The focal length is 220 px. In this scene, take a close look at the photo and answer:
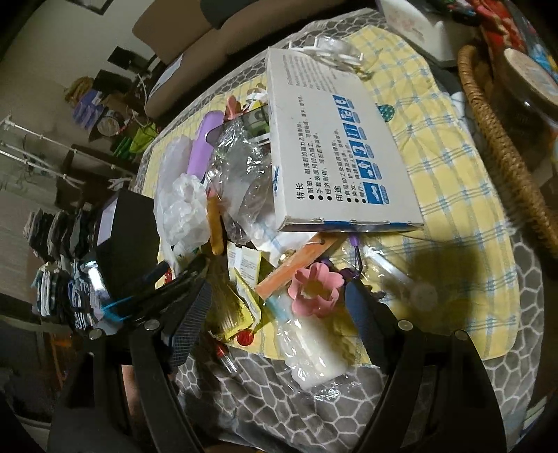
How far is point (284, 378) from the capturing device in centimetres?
20.8

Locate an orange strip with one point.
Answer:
[296, 261]

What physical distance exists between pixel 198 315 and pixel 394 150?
21.1cm

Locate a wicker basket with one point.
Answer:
(499,139)

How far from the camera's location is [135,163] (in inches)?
58.54

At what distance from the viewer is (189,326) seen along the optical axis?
82mm

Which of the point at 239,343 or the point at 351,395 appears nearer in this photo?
the point at 351,395

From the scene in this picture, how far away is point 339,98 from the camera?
197 millimetres

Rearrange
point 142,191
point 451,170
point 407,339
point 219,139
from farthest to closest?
point 142,191
point 219,139
point 451,170
point 407,339

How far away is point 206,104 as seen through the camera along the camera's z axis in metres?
0.48

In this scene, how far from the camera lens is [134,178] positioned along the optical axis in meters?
1.26

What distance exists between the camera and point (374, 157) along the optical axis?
168mm

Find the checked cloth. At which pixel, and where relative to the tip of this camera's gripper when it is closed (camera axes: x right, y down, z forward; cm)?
(453, 174), offset (18.2, -8.8, 3.4)

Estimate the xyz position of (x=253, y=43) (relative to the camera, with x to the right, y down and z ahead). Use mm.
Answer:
(-111, -818, 717)

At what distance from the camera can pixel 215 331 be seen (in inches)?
10.95

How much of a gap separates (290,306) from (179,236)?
0.15 meters

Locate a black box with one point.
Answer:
(129, 237)

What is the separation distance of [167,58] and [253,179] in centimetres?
168.3

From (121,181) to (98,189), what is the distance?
39.1 centimetres

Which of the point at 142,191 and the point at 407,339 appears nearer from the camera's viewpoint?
the point at 407,339

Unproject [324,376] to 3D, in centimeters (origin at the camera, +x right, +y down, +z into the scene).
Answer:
(4.4, 14.3, 16.1)
